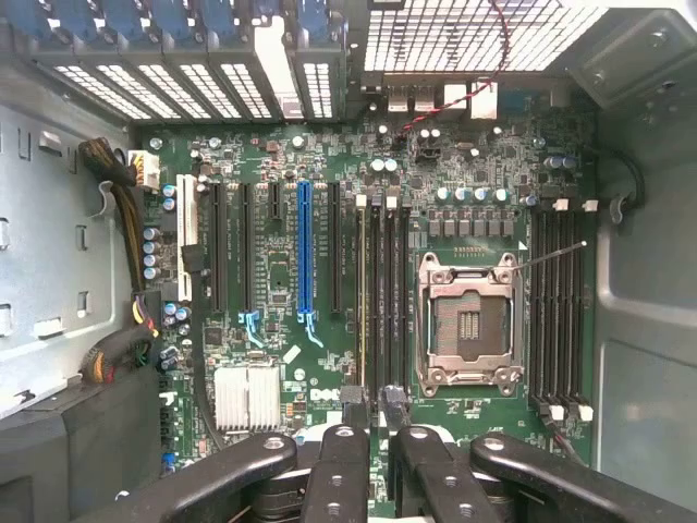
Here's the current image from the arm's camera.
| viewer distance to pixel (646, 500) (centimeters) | 7.9 |
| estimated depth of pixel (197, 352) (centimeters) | 30.7 |
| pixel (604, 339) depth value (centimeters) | 30.2 |
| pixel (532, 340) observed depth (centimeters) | 31.1 |
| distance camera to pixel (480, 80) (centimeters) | 27.6 |
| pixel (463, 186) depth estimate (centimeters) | 30.9 |
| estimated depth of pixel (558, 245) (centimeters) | 31.0 |
